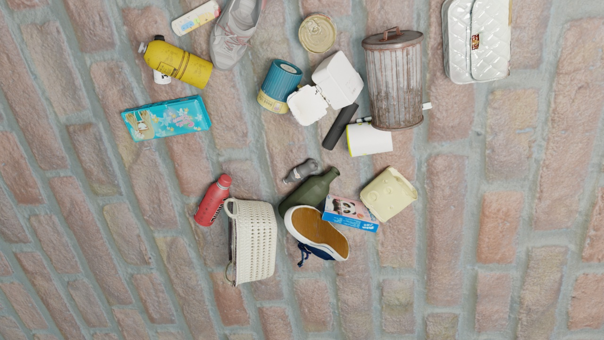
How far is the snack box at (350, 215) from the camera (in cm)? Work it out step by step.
Edge pixels: (324, 207), (379, 221)
True size parallel to the image plane ≈ 15.7 cm
Apparent size = √((379 − 324)² + (221 − 207)²) = 57 px
Focal length ≈ 430 px
Depth = focal length × true size ÷ apparent size = 430 × 15.7 ÷ 57 = 118.4 cm
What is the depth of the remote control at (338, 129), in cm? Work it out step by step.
Edge pixels: (355, 102), (327, 149)
True size parallel to the image plane ≈ 14.0 cm
Apparent size = √((355 − 327)² + (149 − 102)²) = 55 px
Depth = focal length × true size ÷ apparent size = 430 × 14.0 ÷ 55 = 109.5 cm
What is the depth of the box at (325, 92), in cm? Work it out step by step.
Edge pixels: (293, 115), (355, 70)
True size parallel to the image plane ≈ 17.8 cm
Apparent size = √((355 − 293)² + (115 − 70)²) = 77 px
Depth = focal length × true size ÷ apparent size = 430 × 17.8 ÷ 77 = 99.4 cm
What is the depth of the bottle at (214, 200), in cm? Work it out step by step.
Edge pixels: (228, 175), (199, 224)
True size parallel to the image plane ≈ 16.6 cm
Apparent size = √((228 − 199)² + (224 − 175)²) = 57 px
Depth = focal length × true size ÷ apparent size = 430 × 16.6 ÷ 57 = 125.2 cm
